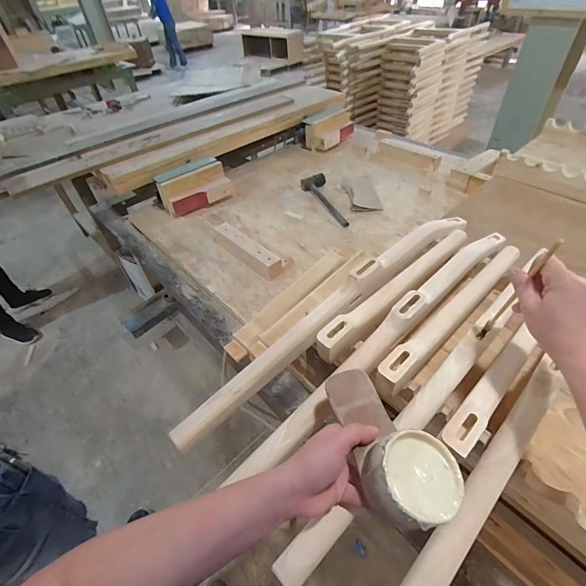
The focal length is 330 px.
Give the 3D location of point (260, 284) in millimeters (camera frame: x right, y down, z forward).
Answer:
(-94, -25, 949)

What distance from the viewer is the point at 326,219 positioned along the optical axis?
3.801 feet

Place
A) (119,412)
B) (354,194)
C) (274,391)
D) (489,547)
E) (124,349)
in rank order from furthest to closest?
(124,349)
(119,412)
(354,194)
(274,391)
(489,547)

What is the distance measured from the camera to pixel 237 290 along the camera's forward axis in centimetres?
93.3

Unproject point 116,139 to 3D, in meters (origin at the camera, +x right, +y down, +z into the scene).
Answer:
(-0.740, -0.646, 1.387)

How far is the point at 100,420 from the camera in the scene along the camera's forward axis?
1.470 metres

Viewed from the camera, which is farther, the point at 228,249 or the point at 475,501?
the point at 228,249

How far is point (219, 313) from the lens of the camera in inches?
35.88

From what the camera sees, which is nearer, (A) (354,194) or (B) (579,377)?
(B) (579,377)

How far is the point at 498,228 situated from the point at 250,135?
3.481 ft

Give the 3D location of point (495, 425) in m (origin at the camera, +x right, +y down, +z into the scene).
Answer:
(0.251, 0.164, 0.410)

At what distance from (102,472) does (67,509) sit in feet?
2.485

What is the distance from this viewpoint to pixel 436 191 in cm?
125.0

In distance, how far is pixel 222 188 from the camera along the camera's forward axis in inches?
49.27

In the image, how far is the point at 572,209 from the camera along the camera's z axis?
0.878 m

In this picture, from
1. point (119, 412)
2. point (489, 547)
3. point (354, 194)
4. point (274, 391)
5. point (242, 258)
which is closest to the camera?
point (489, 547)

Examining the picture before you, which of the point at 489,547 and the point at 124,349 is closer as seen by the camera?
the point at 489,547

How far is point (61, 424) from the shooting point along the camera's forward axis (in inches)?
55.15

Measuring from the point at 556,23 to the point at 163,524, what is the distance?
85.59 inches

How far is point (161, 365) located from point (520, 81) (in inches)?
89.59

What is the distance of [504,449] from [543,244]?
58.8 centimetres

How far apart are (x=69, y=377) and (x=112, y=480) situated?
621mm

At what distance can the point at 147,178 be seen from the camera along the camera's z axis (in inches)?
49.51
